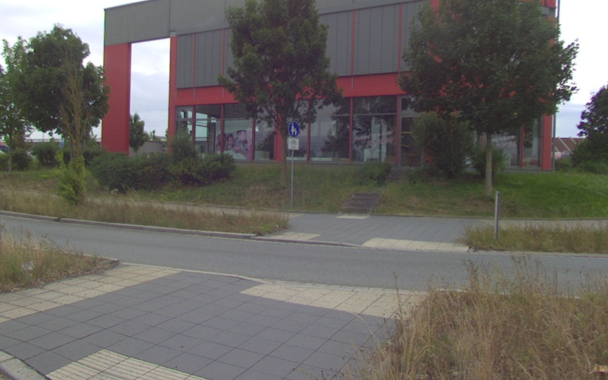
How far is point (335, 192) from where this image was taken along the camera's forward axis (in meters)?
19.0

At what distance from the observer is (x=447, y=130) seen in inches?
815

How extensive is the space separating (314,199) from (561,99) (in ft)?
28.5

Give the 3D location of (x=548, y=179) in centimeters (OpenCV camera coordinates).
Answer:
(1028, -47, 2182)

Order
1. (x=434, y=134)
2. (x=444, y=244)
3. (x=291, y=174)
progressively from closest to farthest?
1. (x=444, y=244)
2. (x=434, y=134)
3. (x=291, y=174)

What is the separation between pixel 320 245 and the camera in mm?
10177

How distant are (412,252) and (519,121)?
891 centimetres

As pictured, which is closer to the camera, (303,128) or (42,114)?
(303,128)

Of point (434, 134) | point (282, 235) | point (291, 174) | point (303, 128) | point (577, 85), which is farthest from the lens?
point (291, 174)

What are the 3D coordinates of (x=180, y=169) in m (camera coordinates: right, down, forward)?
(-5.59, -0.88, 21.23)

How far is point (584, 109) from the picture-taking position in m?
45.0

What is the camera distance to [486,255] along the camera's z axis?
951 centimetres

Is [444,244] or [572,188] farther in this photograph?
[572,188]

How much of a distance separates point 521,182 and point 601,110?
27700 millimetres

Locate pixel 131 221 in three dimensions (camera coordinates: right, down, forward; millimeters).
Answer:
(-4725, 849, 12804)

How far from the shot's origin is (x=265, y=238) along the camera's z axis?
1108 cm

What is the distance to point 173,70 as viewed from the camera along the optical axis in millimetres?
30584

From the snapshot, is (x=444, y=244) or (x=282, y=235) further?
(x=282, y=235)

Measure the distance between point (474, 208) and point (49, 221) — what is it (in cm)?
1361

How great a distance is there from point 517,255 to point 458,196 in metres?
9.00

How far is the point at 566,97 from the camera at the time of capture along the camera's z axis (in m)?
16.7

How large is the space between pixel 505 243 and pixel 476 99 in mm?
6672

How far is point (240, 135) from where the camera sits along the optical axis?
2931 centimetres
